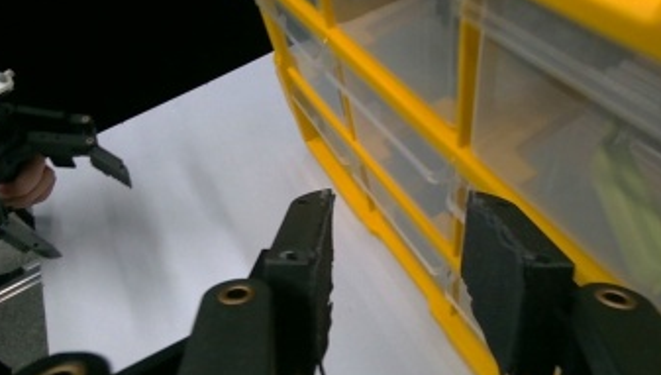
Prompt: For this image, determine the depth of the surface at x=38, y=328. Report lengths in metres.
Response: 1.220 metres

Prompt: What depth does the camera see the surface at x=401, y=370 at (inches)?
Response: 13.0 inches

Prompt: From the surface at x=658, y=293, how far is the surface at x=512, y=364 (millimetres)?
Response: 71 millimetres

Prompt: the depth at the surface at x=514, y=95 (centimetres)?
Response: 13.2 centimetres

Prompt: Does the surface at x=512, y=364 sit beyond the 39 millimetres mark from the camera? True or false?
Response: true

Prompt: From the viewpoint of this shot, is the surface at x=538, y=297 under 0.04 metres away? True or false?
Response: false

